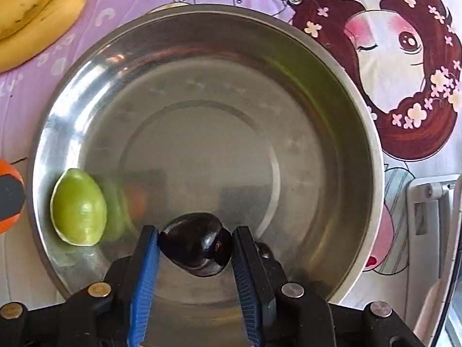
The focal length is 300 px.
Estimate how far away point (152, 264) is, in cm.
10.2
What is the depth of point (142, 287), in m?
0.08
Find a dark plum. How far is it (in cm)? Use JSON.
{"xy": [196, 242], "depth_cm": 10.7}
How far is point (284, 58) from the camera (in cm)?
18.6
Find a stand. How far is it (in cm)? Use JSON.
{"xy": [430, 254], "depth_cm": 15.3}
